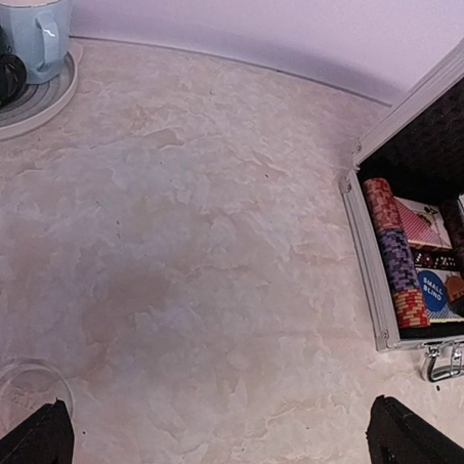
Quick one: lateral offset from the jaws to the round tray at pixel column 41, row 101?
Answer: 18.9 cm to the left.
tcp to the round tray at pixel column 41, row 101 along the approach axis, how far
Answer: 31.8 cm.
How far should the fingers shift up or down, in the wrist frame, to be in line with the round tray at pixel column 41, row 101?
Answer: 7.8 cm up.
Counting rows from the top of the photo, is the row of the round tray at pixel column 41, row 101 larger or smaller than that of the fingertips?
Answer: Smaller.
